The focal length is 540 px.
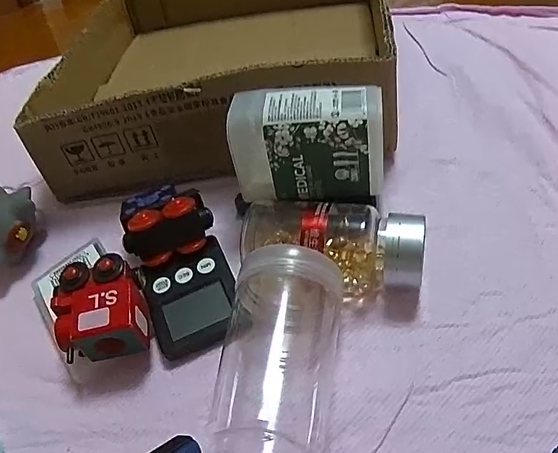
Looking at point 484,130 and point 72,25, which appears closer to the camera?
point 484,130

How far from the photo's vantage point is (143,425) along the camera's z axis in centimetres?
25.4

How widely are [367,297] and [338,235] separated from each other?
0.040m

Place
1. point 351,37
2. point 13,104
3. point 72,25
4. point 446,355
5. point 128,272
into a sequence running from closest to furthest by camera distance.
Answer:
point 446,355 → point 128,272 → point 351,37 → point 13,104 → point 72,25

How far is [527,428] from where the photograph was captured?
0.216 meters

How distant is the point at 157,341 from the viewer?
28.7 centimetres

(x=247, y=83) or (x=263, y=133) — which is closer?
(x=263, y=133)

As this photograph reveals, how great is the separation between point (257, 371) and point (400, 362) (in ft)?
0.251

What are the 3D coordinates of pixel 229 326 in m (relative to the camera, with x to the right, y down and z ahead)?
(-0.024, 0.047, 0.254)

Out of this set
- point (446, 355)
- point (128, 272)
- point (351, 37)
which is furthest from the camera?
point (351, 37)

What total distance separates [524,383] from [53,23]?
27.98 inches

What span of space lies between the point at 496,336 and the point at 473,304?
22 millimetres

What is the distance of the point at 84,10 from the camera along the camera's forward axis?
667mm

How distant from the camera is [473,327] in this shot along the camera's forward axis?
0.259m

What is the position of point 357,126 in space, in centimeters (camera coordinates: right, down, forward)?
(3.9, -5.2, 27.3)

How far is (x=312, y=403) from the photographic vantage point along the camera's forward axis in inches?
8.79

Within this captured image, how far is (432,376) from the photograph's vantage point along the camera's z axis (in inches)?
9.61

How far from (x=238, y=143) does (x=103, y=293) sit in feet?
0.346

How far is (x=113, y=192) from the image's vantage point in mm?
375

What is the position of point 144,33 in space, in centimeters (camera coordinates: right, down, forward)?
(-14.6, -20.6, 53.3)

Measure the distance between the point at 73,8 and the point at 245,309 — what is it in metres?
0.632

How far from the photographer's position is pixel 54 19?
26.50 inches

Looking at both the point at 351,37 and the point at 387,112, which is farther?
the point at 351,37
